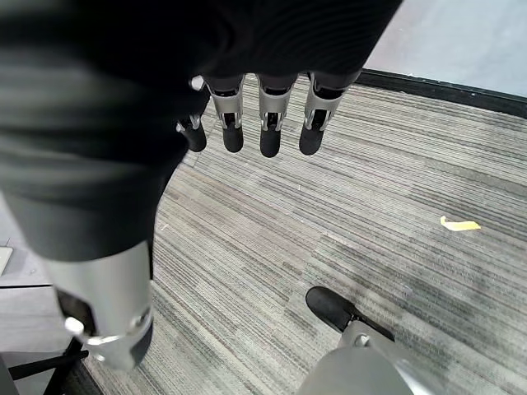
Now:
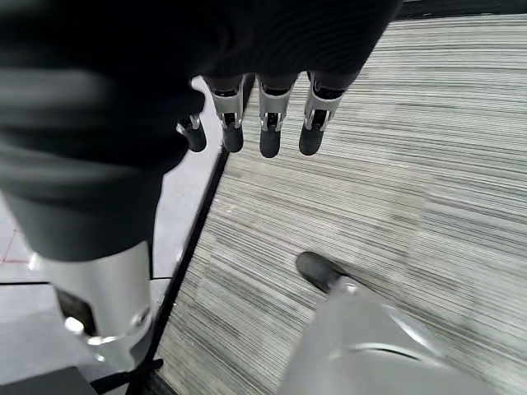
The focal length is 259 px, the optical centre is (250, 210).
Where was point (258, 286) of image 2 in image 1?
[174, 304]
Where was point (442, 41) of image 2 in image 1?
[357, 110]
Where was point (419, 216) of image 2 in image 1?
[305, 268]
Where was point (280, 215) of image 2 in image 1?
[202, 243]
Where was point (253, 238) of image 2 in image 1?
[177, 259]
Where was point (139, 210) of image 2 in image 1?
on the gripper
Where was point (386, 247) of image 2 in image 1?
[276, 290]
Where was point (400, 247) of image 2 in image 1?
[286, 292]
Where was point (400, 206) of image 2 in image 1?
[293, 256]
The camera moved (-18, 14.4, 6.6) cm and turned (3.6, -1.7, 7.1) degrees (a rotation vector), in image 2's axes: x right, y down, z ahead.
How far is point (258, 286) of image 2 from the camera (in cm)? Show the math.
Match in image 1: (174, 304)
Lens distortion: small
Corrected for the turn = (174, 304) rotated by (-3.6, 1.7, -7.1) degrees = (194, 330)
Shift in x = 194 - 258 = -64 px
Pixels from centre = 194 - 250 = -56 px
Depth = (focal length × move right - pixels from centre × move ahead) / shift = (259 × (-18) - (-56) × 6.6) / (-64) = (-4662 - (-369.6)) / (-64) = -4292.4 / (-64) = 67.1 cm
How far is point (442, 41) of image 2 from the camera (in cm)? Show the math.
Match in image 1: (357, 110)
Lens distortion: small
Corrected for the turn = (357, 110) rotated by (-3.6, 1.7, -7.1) degrees = (351, 115)
Shift in x = 351 - 442 = -91 px
Pixels from centre = 351 - 250 = 101 px
Depth = (focal length × move right - pixels from centre × move ahead) / shift = (259 × (-18) - 101 × 6.6) / (-91) = (-4662 - 666.6) / (-91) = -5328.6 / (-91) = 58.6 cm
